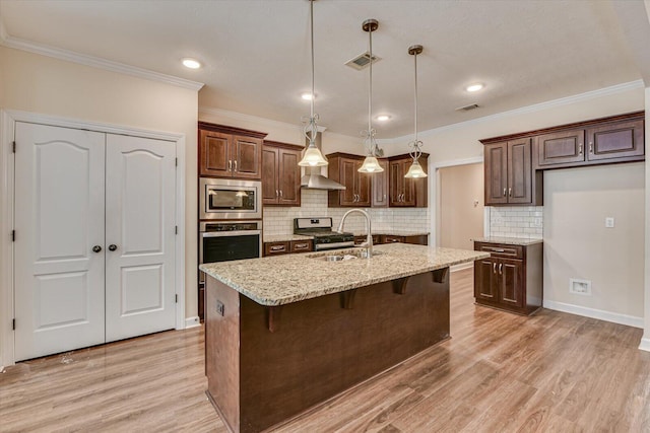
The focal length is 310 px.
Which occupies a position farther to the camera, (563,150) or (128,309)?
(563,150)

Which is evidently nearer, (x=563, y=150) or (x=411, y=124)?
(x=563, y=150)

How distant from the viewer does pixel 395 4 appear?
2.15m

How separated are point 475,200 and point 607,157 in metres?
3.72

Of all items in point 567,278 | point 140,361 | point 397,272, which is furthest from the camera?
point 567,278

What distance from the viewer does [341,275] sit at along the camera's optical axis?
72.6 inches

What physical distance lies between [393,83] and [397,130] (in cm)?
213

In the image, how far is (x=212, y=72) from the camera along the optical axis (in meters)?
3.20

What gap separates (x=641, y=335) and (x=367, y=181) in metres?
4.05

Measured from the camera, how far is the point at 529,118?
14.0 ft

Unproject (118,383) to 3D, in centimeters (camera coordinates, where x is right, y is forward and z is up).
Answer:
(-156, 235, -126)

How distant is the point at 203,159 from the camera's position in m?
3.60

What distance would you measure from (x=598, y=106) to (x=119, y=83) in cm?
529

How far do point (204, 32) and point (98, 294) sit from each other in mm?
2566

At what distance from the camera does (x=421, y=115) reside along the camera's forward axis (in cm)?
460

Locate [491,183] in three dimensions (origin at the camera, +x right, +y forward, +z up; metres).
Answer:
(2.32, 4.34, 0.47)

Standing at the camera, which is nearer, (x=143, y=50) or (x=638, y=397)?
(x=638, y=397)

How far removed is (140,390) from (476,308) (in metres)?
3.83

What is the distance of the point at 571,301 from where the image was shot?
3934mm

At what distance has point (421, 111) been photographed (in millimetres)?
4410

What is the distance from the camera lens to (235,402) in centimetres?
179

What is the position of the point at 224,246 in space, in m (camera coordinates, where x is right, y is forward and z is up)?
(-1.18, 3.67, -0.36)

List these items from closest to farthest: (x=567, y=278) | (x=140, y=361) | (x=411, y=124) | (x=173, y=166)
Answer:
(x=140, y=361) < (x=173, y=166) < (x=567, y=278) < (x=411, y=124)
